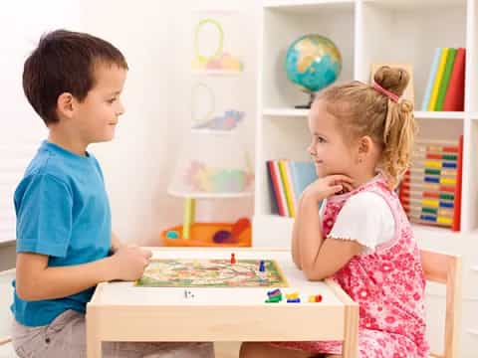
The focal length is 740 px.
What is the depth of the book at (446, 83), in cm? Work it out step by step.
Edge pixels: (453, 48), (438, 111)
True size: about 22.6 cm
Size in pixels = sqrt((453 - 438)^2 + (111 - 48)^2) = 65 px
Distance from the camera = focal length * true size / size in pixels = 740 * 22.6 / 65 = 257.3 cm
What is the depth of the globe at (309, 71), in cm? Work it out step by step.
Edge pixels: (308, 34), (308, 108)
True size: about 28.3 cm
Size in pixels = 108 - 34 = 74 px
Distance from the camera = focal length * true size / size in pixels = 740 * 28.3 / 74 = 283.0 cm
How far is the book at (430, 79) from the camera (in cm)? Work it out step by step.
Edge pixels: (439, 47), (423, 111)
True size: about 23.2 cm
Size in pixels = sqrt((439 - 423)^2 + (111 - 47)^2) = 66 px
Distance from the camera = focal length * true size / size in pixels = 740 * 23.2 / 66 = 260.1 cm
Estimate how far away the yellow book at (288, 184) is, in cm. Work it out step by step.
Edge pixels: (281, 159), (294, 216)
True size: about 23.0 cm
Size in pixels = sqrt((294 - 281)^2 + (216 - 159)^2) = 58 px
Distance from the camera = focal length * true size / size in pixels = 740 * 23.0 / 58 = 293.4 cm
